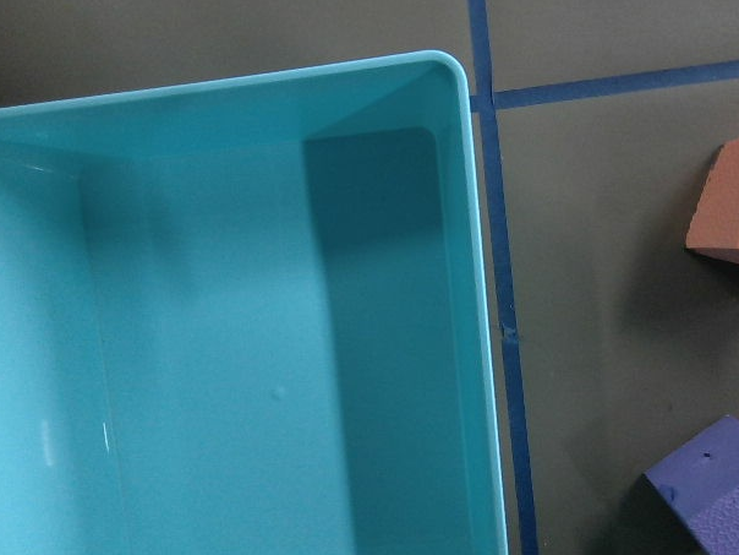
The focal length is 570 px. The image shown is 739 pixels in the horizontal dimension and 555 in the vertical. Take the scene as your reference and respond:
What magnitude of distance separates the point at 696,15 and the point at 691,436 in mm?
237

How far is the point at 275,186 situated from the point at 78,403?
17.4cm

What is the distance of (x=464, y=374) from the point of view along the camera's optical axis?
0.318 m

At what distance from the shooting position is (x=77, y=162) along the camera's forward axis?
1.096 ft

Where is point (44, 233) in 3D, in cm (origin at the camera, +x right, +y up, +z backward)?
(-18.3, 2.5, -32.3)

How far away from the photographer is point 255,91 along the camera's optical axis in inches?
9.62

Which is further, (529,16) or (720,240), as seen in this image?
(529,16)

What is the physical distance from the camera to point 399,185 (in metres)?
0.331

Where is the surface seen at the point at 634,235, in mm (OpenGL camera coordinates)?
(150, 24, -321)

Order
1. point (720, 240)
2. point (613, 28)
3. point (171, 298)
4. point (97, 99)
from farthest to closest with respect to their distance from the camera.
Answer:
point (171, 298) → point (613, 28) → point (720, 240) → point (97, 99)

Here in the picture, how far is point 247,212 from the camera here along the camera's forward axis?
34.1 centimetres

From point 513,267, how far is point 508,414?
8.8 centimetres

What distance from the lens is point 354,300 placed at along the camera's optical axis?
0.339 meters

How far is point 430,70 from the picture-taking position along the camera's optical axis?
0.238 meters

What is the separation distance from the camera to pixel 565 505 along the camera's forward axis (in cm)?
33.7

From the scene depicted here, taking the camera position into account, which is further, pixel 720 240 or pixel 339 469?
pixel 339 469

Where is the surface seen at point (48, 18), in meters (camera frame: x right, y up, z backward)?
(-0.194, 0.156, -0.346)

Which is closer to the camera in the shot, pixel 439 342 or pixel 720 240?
pixel 720 240

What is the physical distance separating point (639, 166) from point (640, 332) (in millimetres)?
95

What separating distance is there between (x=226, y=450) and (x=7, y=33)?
288 millimetres

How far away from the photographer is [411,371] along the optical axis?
33.9 centimetres

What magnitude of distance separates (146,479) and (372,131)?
10.12 inches

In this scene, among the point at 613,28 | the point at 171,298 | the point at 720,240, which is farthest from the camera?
the point at 171,298
